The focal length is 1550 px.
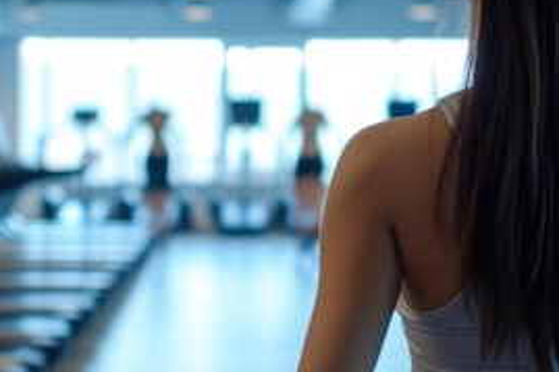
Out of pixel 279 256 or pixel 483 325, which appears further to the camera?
pixel 279 256

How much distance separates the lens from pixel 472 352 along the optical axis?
1067mm

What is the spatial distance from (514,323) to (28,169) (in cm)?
1144

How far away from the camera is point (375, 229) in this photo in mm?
1038

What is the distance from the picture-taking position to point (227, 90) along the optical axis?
2001 centimetres

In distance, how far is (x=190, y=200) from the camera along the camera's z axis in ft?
64.6

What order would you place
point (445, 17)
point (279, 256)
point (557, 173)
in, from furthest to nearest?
1. point (279, 256)
2. point (445, 17)
3. point (557, 173)

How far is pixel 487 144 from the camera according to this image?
1025 millimetres

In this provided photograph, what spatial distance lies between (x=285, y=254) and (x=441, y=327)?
13.7 metres

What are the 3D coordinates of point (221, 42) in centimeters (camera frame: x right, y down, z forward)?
(-75, -185, 1991)

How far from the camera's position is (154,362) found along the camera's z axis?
6954mm

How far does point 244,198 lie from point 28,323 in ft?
39.0

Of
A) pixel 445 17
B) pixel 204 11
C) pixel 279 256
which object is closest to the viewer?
pixel 445 17

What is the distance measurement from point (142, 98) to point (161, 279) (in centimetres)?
875

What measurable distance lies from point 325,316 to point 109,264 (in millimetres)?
9394

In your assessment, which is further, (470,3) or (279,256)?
(279,256)

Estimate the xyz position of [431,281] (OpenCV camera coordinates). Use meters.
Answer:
(0.10, 0.06, 1.06)

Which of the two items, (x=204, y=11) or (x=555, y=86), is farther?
(x=204, y=11)

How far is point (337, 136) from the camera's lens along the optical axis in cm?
1899

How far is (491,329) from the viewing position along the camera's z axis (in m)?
1.05

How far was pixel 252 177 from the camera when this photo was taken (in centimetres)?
2023

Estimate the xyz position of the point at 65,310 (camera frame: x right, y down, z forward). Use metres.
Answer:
(-1.02, 0.59, 7.35)

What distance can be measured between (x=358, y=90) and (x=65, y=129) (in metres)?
3.82
